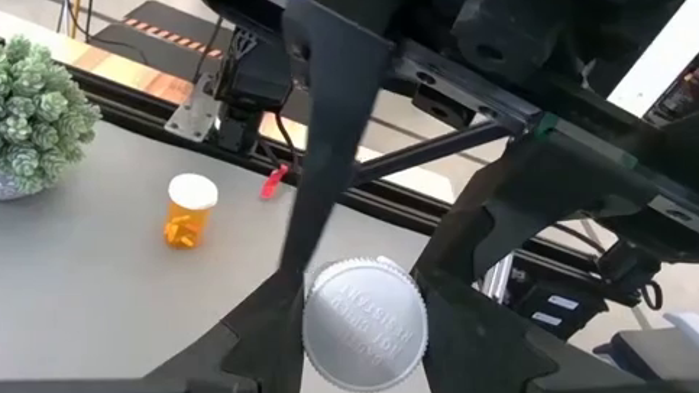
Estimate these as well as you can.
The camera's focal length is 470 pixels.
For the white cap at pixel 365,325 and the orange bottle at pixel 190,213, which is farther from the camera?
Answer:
The orange bottle is the farther one.
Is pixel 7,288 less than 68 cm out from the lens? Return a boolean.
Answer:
true
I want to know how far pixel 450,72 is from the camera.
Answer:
Approximately 13.1 cm.
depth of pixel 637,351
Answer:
Roughly 128.1 cm from the viewpoint.
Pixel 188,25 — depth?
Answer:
274.7 cm or so.
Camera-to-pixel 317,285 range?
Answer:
Looks like 9.3 cm.
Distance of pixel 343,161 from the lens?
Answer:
The depth is 12.1 cm.
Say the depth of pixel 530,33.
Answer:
I'd estimate 11.0 cm.
